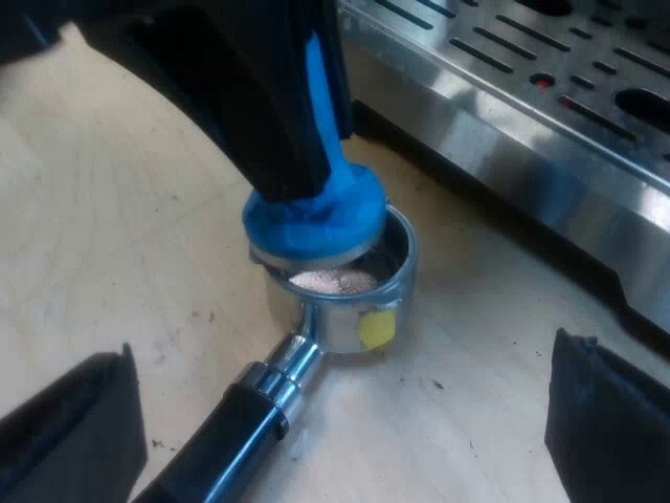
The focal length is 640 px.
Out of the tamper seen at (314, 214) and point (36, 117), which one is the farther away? Point (36, 117) is farther.
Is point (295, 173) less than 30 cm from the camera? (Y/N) Y
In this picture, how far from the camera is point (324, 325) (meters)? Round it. Approximately 0.22 m.
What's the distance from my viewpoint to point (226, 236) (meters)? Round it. Its depth is about 0.29 m.
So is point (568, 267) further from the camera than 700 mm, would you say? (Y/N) N
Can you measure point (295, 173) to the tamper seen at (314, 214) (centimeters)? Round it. My estimate is 2 cm.
